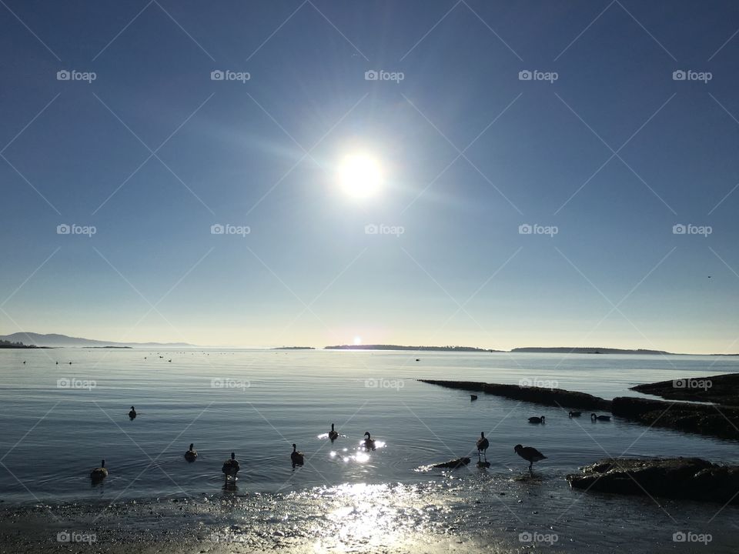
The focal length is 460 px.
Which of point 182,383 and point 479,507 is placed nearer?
point 479,507

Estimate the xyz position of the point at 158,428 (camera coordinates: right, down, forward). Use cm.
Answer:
(-1628, 1170, 3553)

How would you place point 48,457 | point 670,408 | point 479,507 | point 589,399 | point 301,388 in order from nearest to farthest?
point 479,507 < point 48,457 < point 670,408 < point 589,399 < point 301,388

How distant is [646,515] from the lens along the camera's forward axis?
56.8 feet

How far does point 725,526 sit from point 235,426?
31295 mm

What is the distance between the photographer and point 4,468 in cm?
2295

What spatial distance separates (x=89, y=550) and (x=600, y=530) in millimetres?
16381

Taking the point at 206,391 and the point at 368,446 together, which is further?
the point at 206,391

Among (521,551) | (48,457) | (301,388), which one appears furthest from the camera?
(301,388)

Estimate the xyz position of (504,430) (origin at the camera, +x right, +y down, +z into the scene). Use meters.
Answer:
(11.16, 12.68, 37.94)

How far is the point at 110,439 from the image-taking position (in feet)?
101

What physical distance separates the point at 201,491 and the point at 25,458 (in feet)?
41.3

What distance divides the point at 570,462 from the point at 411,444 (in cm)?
988

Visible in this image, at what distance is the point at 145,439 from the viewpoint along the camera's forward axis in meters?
31.0

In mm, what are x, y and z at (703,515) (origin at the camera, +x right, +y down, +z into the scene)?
(12547, 8966, 17234)

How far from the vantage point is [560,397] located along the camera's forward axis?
5950 cm

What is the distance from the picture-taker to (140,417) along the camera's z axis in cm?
4028

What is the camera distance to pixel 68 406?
4625 cm

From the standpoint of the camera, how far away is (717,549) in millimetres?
14219

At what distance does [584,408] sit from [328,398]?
101ft

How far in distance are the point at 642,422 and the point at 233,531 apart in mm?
39989

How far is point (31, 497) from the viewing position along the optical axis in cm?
1869

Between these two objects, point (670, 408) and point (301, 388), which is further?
point (301, 388)
